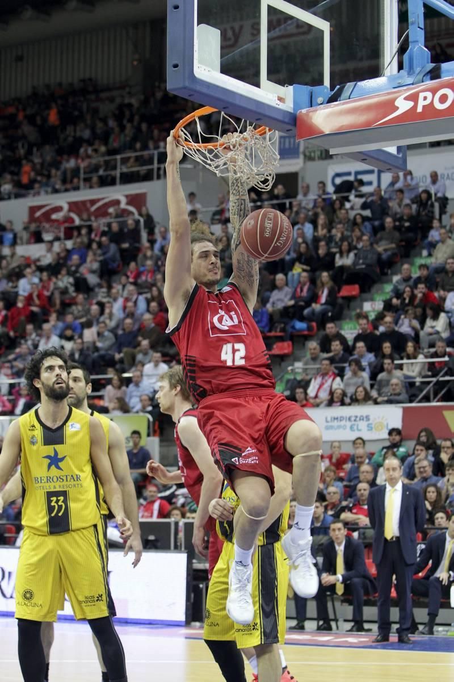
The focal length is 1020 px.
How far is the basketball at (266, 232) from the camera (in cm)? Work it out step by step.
Edge pixels: (266, 208), (266, 262)
Physical span ≈ 30.8 cm
Apparent span = 262 - 208 = 54 px
Distance = focal length · physical span / apparent span = 1020 · 30.8 / 54 = 581.8 cm
